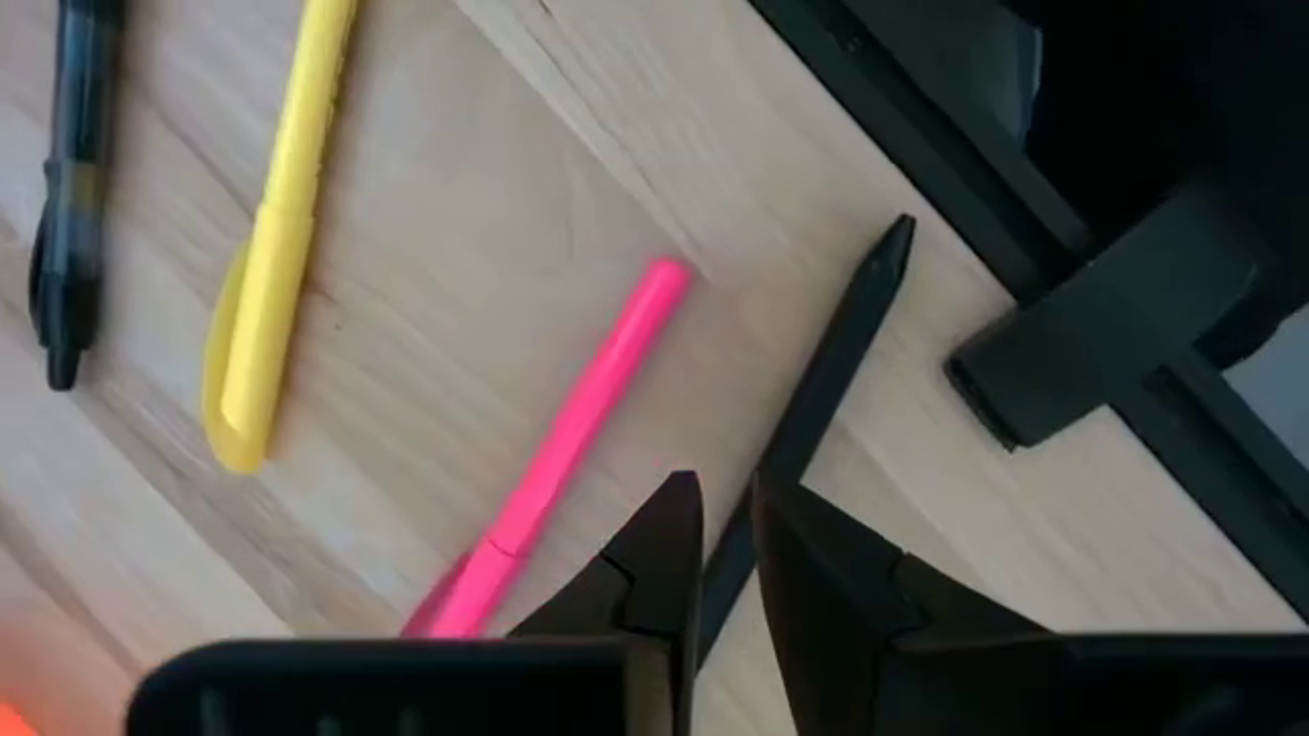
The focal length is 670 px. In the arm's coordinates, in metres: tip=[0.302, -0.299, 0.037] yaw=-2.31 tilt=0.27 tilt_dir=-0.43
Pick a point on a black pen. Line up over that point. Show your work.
Black pen: at (62, 283)
Spot straight below the gripper: (720, 438)
Gap right in the picture: about -0.160 m
Gap up in the picture: about 0.036 m
Picture right, in the arm's axes = (cos(yaw), sin(yaw)) = (cos(-2.31), sin(-2.31)) = (-0.674, -0.739)
Picture up, in the arm's axes = (-sin(yaw), cos(yaw)) = (0.739, -0.674)
Move = gap right * picture right + gap up * picture up = -0.160 * (-0.674, -0.739) + 0.036 * (0.739, -0.674) = (0.134, 0.094) m
Target = tip + move = (0.302, -0.299) + (0.134, 0.094) = (0.436, -0.205) m
Distance to move = sqrt(0.134^2 + 0.094^2) = 0.164 m
Already lined up (within 0.02 m)? 0.164 >= 0.02, so no
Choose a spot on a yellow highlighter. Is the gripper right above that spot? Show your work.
Yellow highlighter: at (260, 287)
Spot straight below the gripper: (720, 438)
Gap right in the picture: about -0.107 m
Gap up in the picture: about 0.035 m
Picture right, in the arm's axes = (cos(yaw), sin(yaw)) = (cos(-2.31), sin(-2.31)) = (-0.674, -0.739)
Picture up, in the arm's axes = (-sin(yaw), cos(yaw)) = (0.739, -0.674)
Move = gap right * picture right + gap up * picture up = -0.107 * (-0.674, -0.739) + 0.035 * (0.739, -0.674) = (0.098, 0.055) m
Target = tip + move = (0.302, -0.299) + (0.098, 0.055) = (0.400, -0.244) m
Distance to move = sqrt(0.098^2 + 0.055^2) = 0.112 m
Lined up (within 0.02 m)? 0.112 >= 0.02, so no
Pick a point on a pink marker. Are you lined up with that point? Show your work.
Pink marker: at (457, 610)
Spot straight below the gripper: (720, 438)
Gap right in the picture: about -0.064 m
Gap up in the picture: about -0.043 m
Picture right, in the arm's axes = (cos(yaw), sin(yaw)) = (cos(-2.31), sin(-2.31)) = (-0.674, -0.739)
Picture up, in the arm's axes = (-sin(yaw), cos(yaw)) = (0.739, -0.674)
Move = gap right * picture right + gap up * picture up = -0.064 * (-0.674, -0.739) + (-0.043) * (0.739, -0.674) = (0.011, 0.076) m
Target = tip + move = (0.302, -0.299) + (0.011, 0.076) = (0.313, -0.223) m
Distance to move = sqrt(0.011^2 + 0.076^2) = 0.077 m
Lined up (within 0.02 m)? 0.077 >= 0.02, so no
